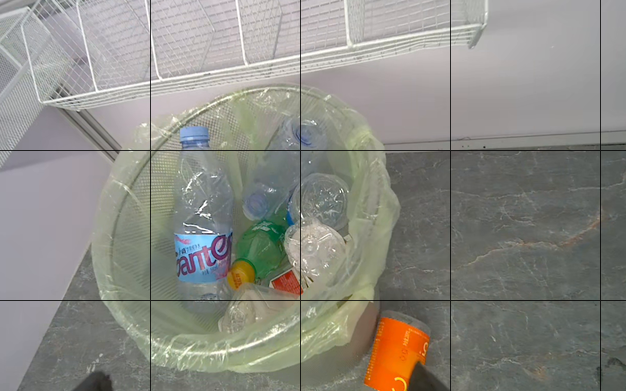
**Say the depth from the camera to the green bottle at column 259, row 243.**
roughly 0.424m

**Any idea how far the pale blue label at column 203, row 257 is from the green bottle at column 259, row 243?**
roughly 0.088m

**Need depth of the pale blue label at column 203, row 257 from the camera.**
roughly 0.350m

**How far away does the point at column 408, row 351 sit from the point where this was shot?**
roughly 0.417m

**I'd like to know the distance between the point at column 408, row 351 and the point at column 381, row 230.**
roughly 0.234m

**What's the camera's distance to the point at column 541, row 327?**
roughly 0.458m

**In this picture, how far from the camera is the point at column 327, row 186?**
roughly 0.378m

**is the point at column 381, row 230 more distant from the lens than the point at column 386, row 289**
no

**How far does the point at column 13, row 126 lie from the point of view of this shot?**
roughly 0.460m

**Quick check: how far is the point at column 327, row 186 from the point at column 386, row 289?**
roughly 0.213m

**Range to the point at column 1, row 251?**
roughly 0.563m

